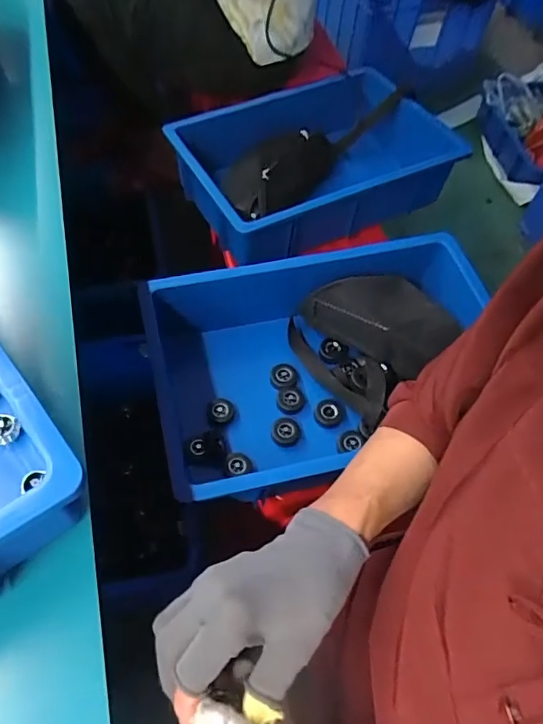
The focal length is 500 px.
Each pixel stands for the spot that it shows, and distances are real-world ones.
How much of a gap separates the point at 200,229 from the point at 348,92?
452mm

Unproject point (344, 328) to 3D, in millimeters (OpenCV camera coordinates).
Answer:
(93, -41, 675)

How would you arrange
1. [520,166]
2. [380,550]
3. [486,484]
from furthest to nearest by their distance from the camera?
1. [520,166]
2. [380,550]
3. [486,484]

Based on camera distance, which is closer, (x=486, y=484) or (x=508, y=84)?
(x=486, y=484)

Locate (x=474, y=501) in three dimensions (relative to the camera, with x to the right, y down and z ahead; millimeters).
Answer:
(113, 79, 286)

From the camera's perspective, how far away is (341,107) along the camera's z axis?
1.015 metres

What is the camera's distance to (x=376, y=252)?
732 mm

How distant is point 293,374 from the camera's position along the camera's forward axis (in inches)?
27.84

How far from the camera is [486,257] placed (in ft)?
5.252

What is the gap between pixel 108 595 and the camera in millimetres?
695

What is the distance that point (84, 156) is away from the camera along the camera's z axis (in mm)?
1082

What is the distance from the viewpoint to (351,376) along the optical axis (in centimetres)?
68.9

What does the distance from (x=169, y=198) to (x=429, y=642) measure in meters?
1.097

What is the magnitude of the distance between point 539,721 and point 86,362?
2.914 feet

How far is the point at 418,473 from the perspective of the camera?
15.24 inches

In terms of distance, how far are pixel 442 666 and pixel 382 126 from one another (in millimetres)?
969

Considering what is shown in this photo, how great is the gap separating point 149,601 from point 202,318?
0.437 m

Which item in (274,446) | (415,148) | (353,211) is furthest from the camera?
(415,148)

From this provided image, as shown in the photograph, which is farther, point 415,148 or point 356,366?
point 415,148

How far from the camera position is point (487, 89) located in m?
1.787

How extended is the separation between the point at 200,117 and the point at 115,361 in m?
0.462

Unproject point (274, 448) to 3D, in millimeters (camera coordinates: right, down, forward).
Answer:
(2, 118, 662)

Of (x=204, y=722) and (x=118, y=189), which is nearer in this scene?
(x=204, y=722)
